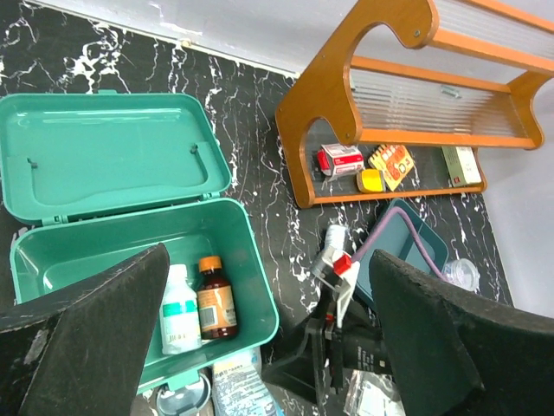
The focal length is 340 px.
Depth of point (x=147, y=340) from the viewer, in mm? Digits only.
126

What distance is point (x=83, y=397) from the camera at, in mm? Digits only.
84

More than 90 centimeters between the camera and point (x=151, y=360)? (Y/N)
N

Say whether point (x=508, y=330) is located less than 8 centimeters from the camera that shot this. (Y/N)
Y

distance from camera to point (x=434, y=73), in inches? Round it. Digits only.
23

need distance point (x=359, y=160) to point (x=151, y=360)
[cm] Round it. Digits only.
45

